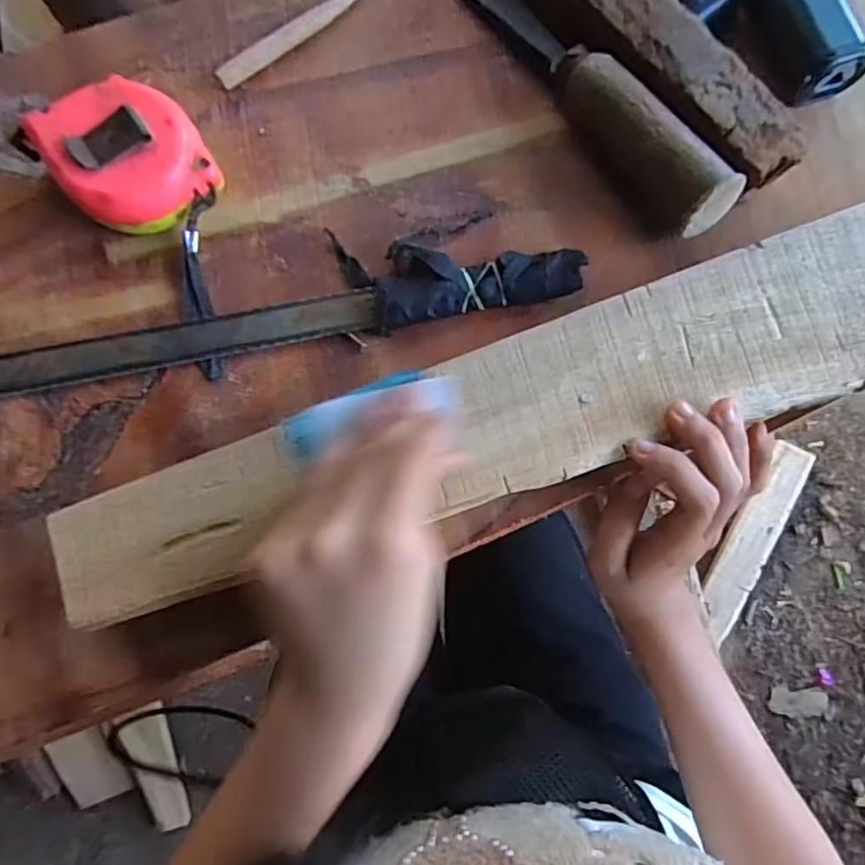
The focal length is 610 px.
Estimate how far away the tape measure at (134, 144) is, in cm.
29.0
